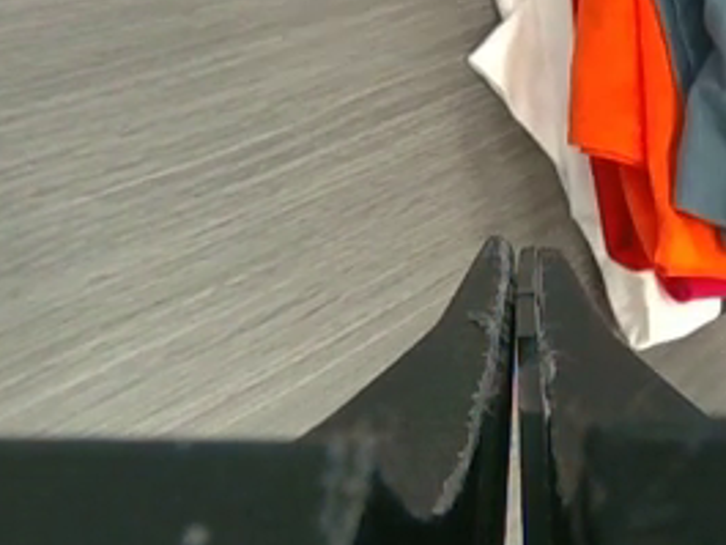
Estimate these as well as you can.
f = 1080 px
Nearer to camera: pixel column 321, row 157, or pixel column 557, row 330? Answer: Pixel column 557, row 330.
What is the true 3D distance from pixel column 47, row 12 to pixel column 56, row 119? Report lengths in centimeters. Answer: 3.1 cm.
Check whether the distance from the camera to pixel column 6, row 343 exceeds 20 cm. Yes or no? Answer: Yes.
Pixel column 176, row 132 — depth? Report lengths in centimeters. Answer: 32.5 cm.
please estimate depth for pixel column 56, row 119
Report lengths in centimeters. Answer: 30.6 cm.
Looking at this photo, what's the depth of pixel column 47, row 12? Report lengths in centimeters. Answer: 30.9 cm.
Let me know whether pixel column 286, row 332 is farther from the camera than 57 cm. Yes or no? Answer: No.
